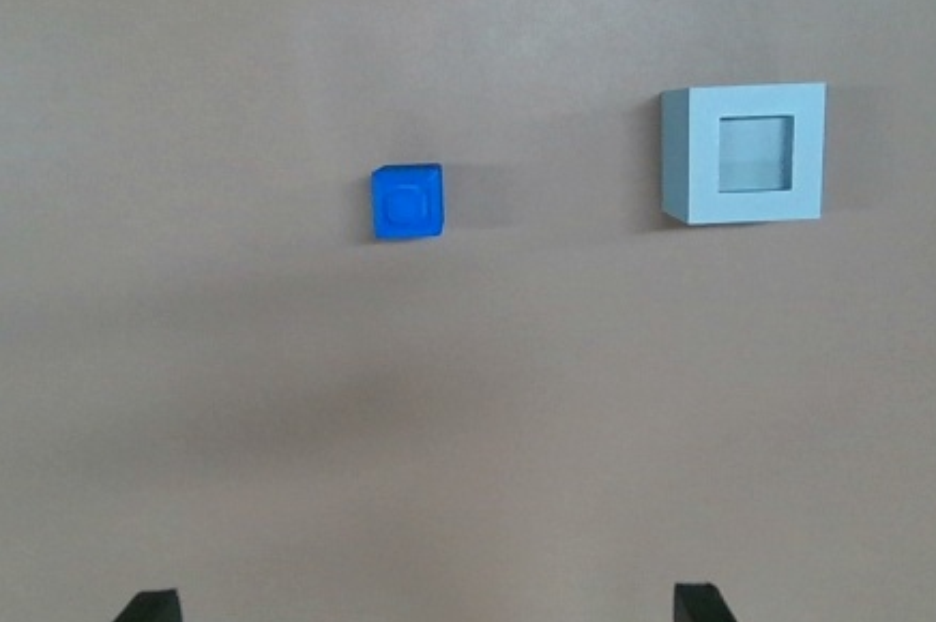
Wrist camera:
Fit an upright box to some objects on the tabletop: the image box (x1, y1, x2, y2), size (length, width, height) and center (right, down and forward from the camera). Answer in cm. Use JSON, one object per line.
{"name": "blue cube", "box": [661, 84, 827, 225], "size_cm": [9.8, 8.9, 8.1], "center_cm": [18.8, -11.3, 58.2]}

